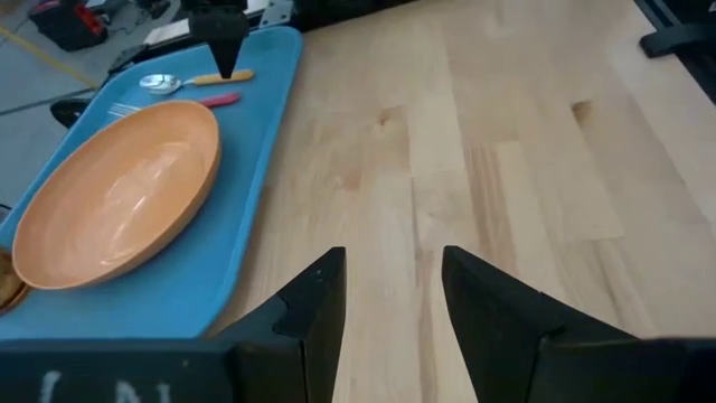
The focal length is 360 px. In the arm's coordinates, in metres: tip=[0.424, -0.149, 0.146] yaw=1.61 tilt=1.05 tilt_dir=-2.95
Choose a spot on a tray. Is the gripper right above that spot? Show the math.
Tray: pixel (165, 300)
Spot straight below the gripper: (441, 383)
Error right in the picture ≈ -0.234 m
Error up in the picture ≈ 0.082 m
Picture right, in the arm's axes = (cos(yaw), sin(yaw)) = (cos(1.61), sin(1.61)) = (-0.039, 0.999)
Picture up, in the arm's axes = (-sin(yaw), cos(yaw)) = (-0.999, -0.039)
Move = error right × picture right + error up × picture up = -0.234 × (-0.039, 0.999) + 0.082 × (-0.999, -0.039) = (-0.073, -0.237) m
Target = tip + move = (0.424, -0.149) + (-0.073, -0.237) = (0.351, -0.386) m
Distance to move = √((-0.073)² + (-0.237)²) = 0.248 m
Lined up (within 0.02 m)? 0.248 ≥ 0.02, so no
